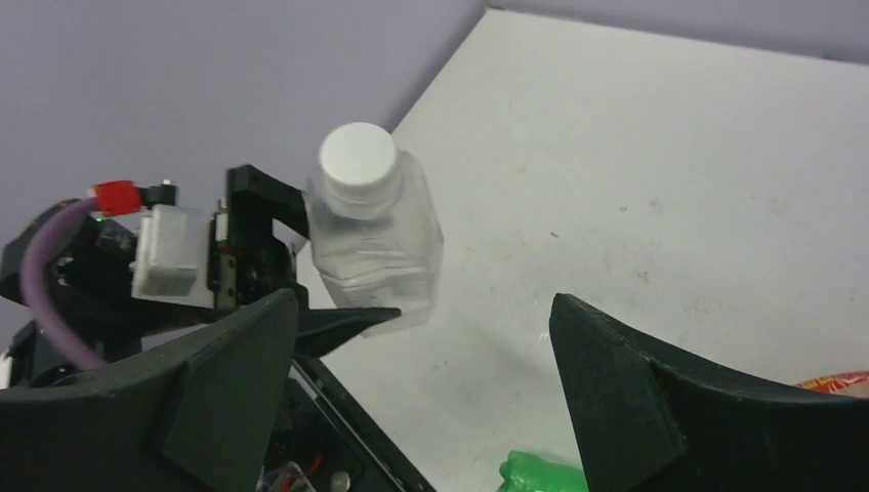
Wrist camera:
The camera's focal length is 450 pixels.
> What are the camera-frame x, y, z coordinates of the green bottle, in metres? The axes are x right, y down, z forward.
(0.092, 0.235, 0.458)
